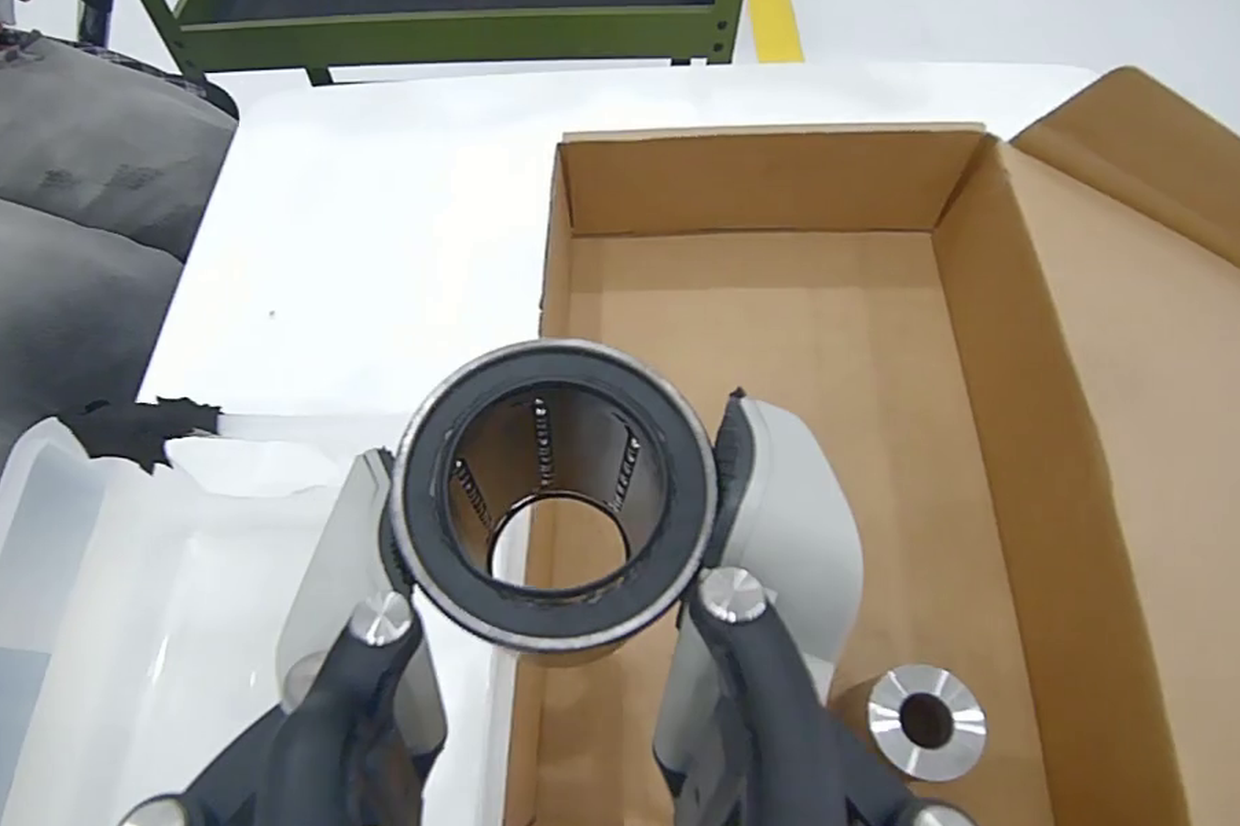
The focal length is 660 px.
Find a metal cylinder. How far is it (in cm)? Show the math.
Position in the image: (928, 722)
Opposite edges: (877, 676), (974, 765)
Size in the image = √((974 - 877)² + (765 - 676)²) = 132 px
Real size ≈ 4.1 cm
Depth = focal length × real size / size in the image = 660 × 4.1 / 132 = 20.5 cm
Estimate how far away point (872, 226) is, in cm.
36.1
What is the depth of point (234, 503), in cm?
30.3
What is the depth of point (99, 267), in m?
0.470
